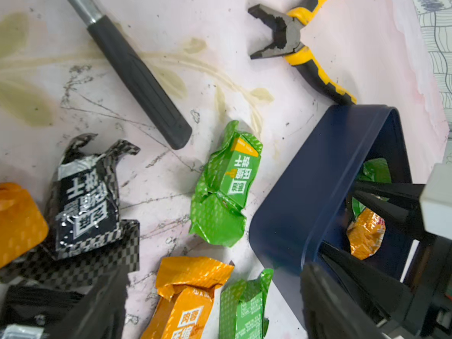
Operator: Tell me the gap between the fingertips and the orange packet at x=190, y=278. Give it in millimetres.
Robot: roughly 81 mm
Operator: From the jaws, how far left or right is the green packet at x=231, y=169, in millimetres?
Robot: Probably 11 mm right.
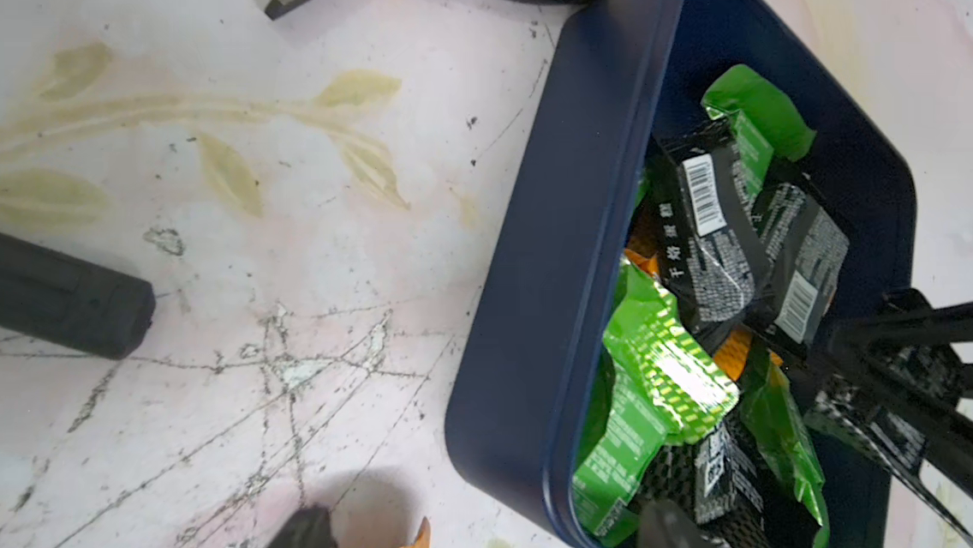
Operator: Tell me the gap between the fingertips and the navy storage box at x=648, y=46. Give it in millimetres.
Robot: roughly 145 mm
